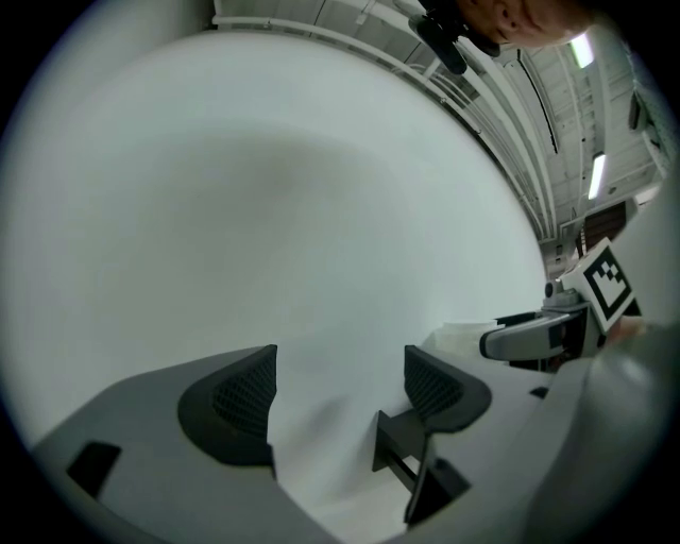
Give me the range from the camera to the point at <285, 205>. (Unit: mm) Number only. 150
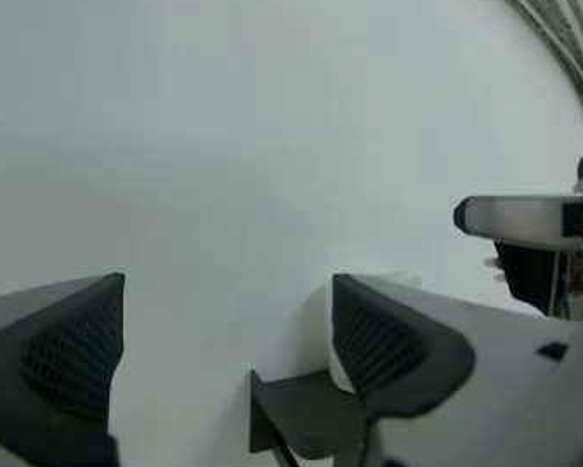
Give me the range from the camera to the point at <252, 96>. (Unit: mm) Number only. 223
